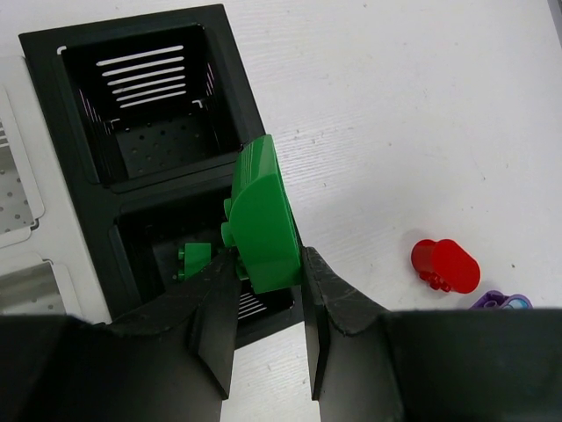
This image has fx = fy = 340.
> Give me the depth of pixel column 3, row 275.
160 mm
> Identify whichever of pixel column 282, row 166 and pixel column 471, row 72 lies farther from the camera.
pixel column 471, row 72
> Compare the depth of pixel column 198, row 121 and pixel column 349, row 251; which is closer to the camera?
pixel column 198, row 121
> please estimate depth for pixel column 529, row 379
30 mm
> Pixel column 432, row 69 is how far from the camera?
385 mm
